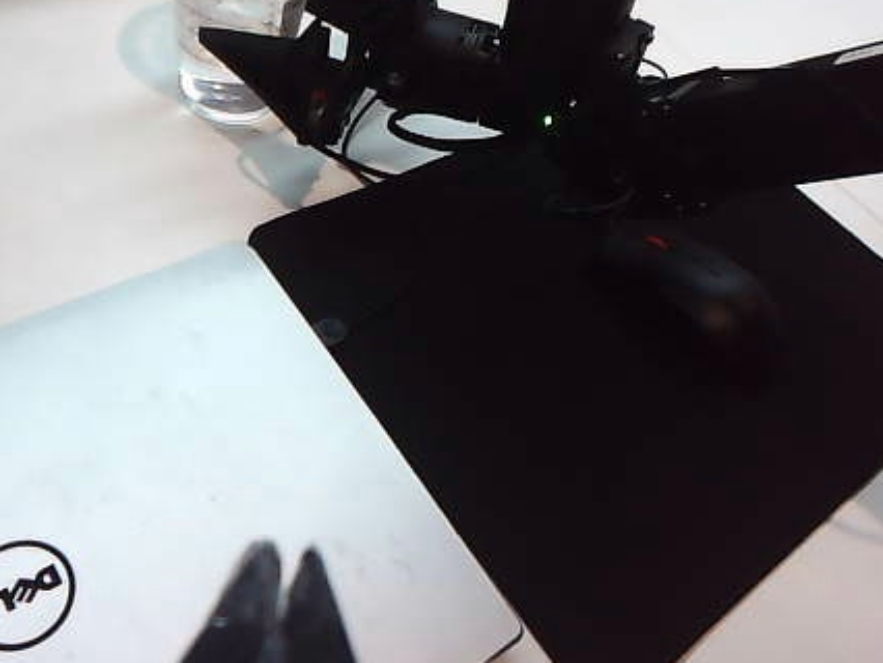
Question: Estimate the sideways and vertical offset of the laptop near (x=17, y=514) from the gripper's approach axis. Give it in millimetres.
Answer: Go 133 mm to the left and 205 mm down.

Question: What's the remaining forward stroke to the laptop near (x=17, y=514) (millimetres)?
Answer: About 198 mm, forward only.

